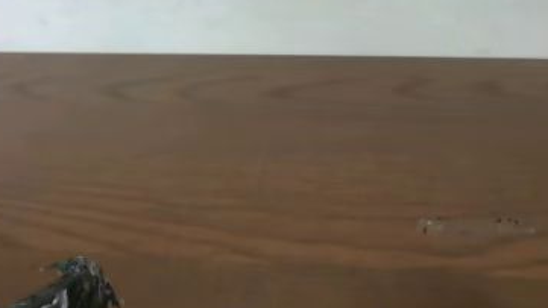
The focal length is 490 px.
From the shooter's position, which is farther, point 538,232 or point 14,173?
point 14,173

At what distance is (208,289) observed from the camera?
1.055ft

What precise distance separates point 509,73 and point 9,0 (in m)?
0.63

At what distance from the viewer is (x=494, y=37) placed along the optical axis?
55.1cm

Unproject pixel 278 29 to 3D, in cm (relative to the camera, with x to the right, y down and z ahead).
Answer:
(0.7, -15.4, 60.7)

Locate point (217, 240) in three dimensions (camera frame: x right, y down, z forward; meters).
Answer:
(-0.038, 0.060, 0.358)

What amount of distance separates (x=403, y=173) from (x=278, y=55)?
286 millimetres

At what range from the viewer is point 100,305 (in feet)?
0.33

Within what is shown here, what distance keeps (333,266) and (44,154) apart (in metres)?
0.30

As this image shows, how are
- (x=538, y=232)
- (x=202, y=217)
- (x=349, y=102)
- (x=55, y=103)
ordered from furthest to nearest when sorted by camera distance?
(x=55, y=103) > (x=349, y=102) > (x=202, y=217) > (x=538, y=232)

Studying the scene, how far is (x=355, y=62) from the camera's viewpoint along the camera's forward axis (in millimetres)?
589

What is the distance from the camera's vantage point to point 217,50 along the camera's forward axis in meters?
0.64

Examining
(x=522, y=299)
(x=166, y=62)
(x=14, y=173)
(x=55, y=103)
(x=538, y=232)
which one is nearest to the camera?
(x=522, y=299)

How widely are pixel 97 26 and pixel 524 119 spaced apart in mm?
529

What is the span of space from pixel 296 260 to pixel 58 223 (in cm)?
18.5

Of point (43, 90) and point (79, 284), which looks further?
point (43, 90)

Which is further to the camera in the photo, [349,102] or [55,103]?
[55,103]

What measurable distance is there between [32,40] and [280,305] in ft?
1.84

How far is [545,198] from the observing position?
13.93 inches

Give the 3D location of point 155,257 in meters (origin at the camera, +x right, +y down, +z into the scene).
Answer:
(-0.078, 0.070, 0.351)

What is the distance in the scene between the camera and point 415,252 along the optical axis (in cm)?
32.5

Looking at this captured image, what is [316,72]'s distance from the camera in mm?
577

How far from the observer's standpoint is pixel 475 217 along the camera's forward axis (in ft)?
1.13
